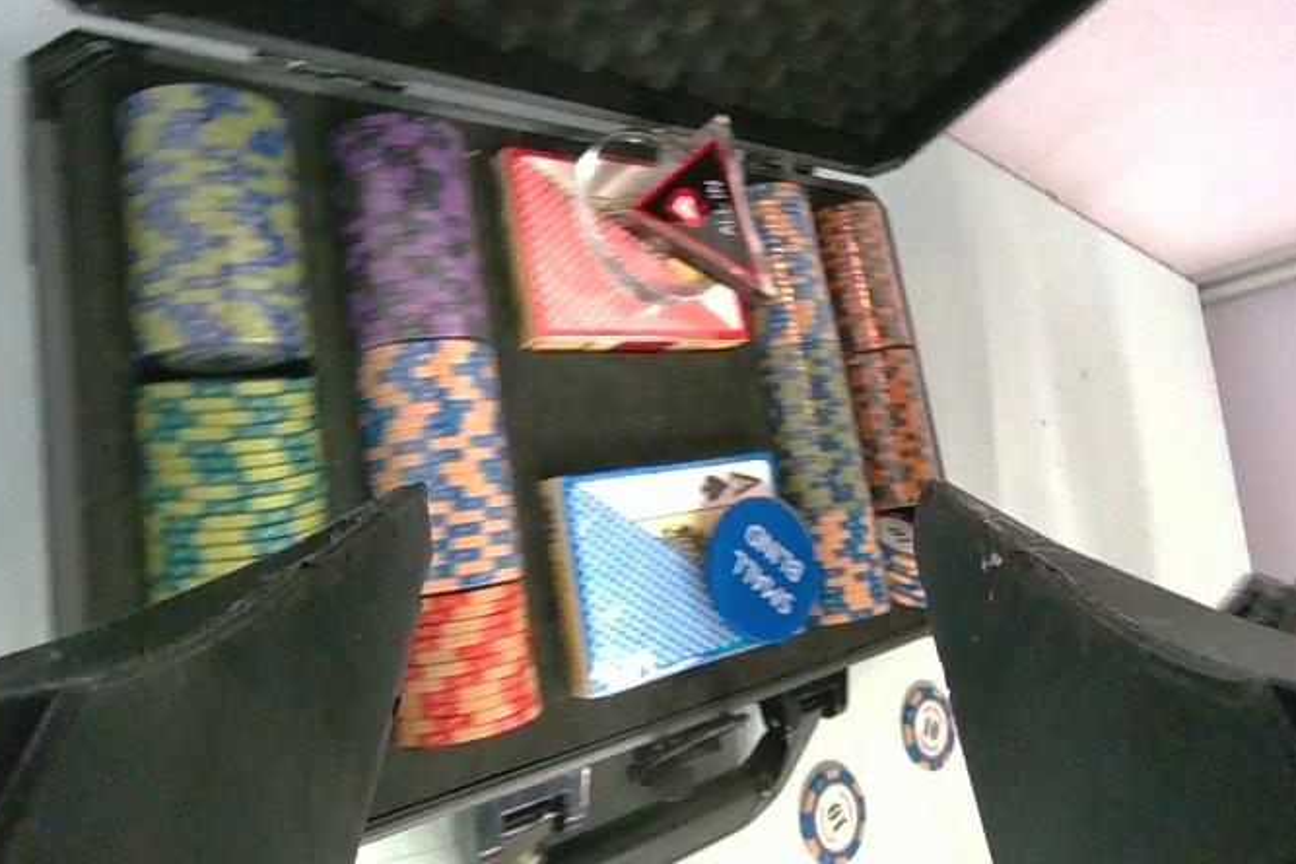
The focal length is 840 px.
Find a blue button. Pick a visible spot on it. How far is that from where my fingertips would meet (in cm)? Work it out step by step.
Where the fingertips would meet: pixel (669, 506), depth ~ 14.9 cm
Blue button: pixel (760, 552), depth ~ 28.0 cm
Ahead = object depth - fingertip depth = 28.0 - 14.9 = 13.1 cm
Right of the fingertips ~ 2.9 cm
Down from the fingertips ~ 3.2 cm
Straight-line distance = sqrt(ahead**2 + right**2 + down**2) = sqrt(13.1**2 + 2.9**2 + 3.2**2) = 13.8 cm
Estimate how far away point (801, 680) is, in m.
0.301
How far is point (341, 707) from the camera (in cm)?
10.9
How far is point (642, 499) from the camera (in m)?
0.264
